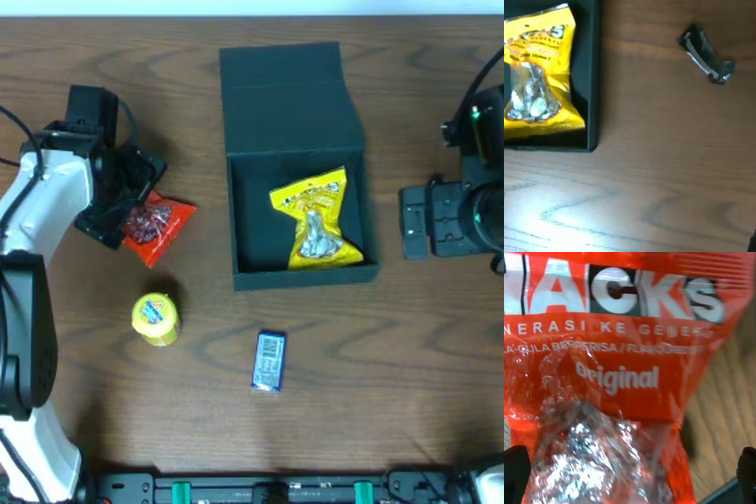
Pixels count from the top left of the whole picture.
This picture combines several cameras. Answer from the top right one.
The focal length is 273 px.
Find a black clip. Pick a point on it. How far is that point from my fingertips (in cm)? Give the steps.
Where the fingertips would meet: pixel (614, 248), depth: about 9.5 cm
Black clip: pixel (706, 54), depth: about 34.0 cm
Ahead = object depth - fingertip depth = 34.0 - 9.5 = 24.5 cm
Right of the fingertips: about 11.4 cm
Down from the fingertips: about -15.4 cm
Distance = sqrt(ahead^2 + right^2 + down^2) = sqrt(24.5^2 + 11.4^2 + (-15.4)^2) = 31.1 cm
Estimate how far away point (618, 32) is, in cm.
35.8
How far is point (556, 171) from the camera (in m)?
0.372
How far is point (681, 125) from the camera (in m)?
0.366
